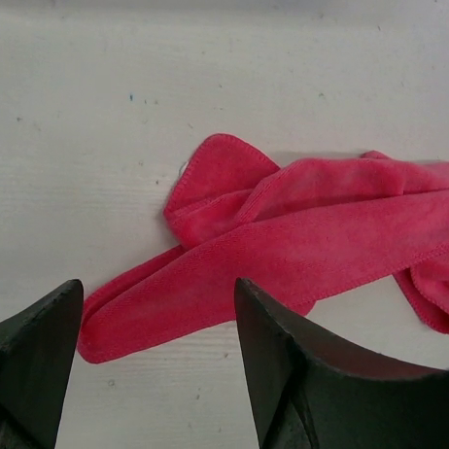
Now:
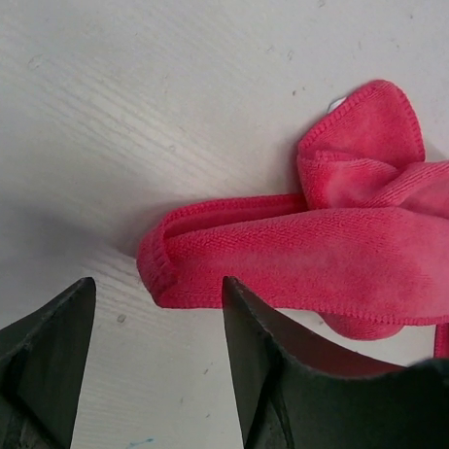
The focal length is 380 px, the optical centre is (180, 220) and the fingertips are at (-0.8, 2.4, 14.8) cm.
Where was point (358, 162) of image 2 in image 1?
[214, 202]
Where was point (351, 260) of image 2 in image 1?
[225, 277]
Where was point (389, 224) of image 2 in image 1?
[238, 241]
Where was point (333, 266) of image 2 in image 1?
[216, 286]
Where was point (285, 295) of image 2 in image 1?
[195, 320]
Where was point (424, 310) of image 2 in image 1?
[316, 286]
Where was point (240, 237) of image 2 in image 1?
[134, 296]
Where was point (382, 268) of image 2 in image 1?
[251, 273]
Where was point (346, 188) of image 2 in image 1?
[211, 223]
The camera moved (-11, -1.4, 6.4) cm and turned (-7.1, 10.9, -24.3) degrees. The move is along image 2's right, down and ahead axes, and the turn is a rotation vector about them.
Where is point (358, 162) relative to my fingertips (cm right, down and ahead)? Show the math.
In image 1: (214, 202)
Lens distortion: small
With the camera's turn undone = (214, 202) rotated by (7.1, -10.9, 24.3) degrees = (158, 156)
Parallax in x = 158 − 358 = -200 px
Pixels from centre = 158 − 180 = -22 px
Depth = (focal length × move right − pixels from centre × move ahead) / parallax = (380 × (-11) − (-22) × 6.4) / (-200) = (-4180 − (-140.8)) / (-200) = -4039.2 / (-200) = 20.2 cm
Right of the camera = (x − centre x) × depth / focal length = (358 − 180) × 20.2 / 380 = 9.5 cm
Down from the camera = (y − centre y) × depth / focal length = (162 − 220) × 20.2 / 380 = -3.1 cm
Offset = (right, down, depth) − fingertips = (9.5, -3.1, 20.2) − (-0.8, 2.4, 14.8) = (10.3, -5.5, 5.4) cm
Would closing now pinch that exact spot? no
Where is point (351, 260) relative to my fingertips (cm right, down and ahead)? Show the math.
In image 1: (225, 277)
Lens distortion: small
With the camera's turn undone = (225, 277) rotated by (7.1, -10.9, 24.3) degrees = (137, 229)
Parallax in x = 137 − 351 = -214 px
Pixels from centre = 137 − 180 = -43 px
Depth = (focal length × move right − pixels from centre × move ahead) / parallax = (380 × (-11) − (-43) × 6.4) / (-214) = (-4180 − (-275.2)) / (-214) = -3904.8 / (-214) = 18.2 cm
Right of the camera = (x − centre x) × depth / focal length = (351 − 180) × 18.2 / 380 = 8.2 cm
Down from the camera = (y − centre y) × depth / focal length = (260 − 220) × 18.2 / 380 = 1.9 cm
Offset = (right, down, depth) − fingertips = (8.2, 1.9, 18.2) − (-0.8, 2.4, 14.8) = (9.0, -0.5, 3.4) cm
Would closing now pinch that exact spot? no
